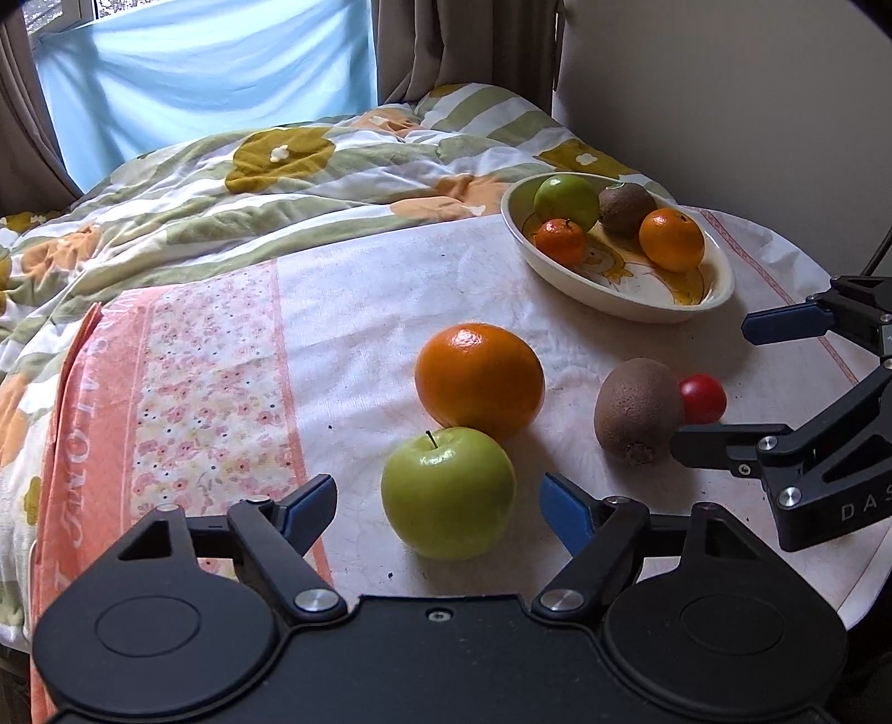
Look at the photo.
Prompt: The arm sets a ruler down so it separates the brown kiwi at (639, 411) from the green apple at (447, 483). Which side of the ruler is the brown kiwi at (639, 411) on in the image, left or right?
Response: right

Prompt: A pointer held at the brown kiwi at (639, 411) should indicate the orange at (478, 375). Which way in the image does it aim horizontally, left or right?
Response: left

